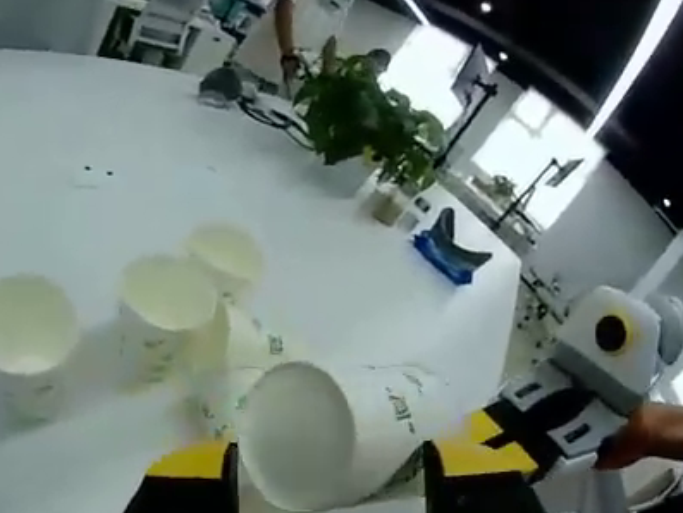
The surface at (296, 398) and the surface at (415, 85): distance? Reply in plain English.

I get 606.5 cm.

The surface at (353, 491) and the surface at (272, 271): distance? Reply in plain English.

I get 39.5 cm.

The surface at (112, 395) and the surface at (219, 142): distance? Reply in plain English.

I get 58.8 cm.

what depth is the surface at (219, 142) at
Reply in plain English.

About 69.6 cm.

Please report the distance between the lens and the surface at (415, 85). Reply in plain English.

Estimated at 534.3 cm.

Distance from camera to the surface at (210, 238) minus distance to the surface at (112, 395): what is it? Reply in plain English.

That's about 8.9 cm.

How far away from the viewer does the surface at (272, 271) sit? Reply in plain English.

Close to 47.2 cm.

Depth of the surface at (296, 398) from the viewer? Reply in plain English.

Looks like 10.8 cm.

